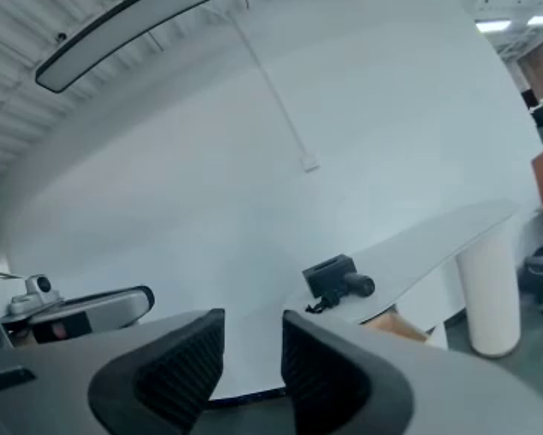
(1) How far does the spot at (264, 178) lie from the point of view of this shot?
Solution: roughly 1.25 m
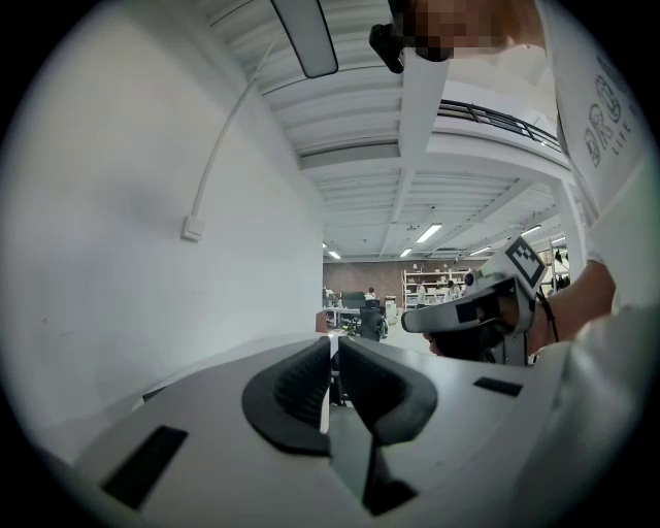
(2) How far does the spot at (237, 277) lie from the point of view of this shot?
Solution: roughly 0.78 m
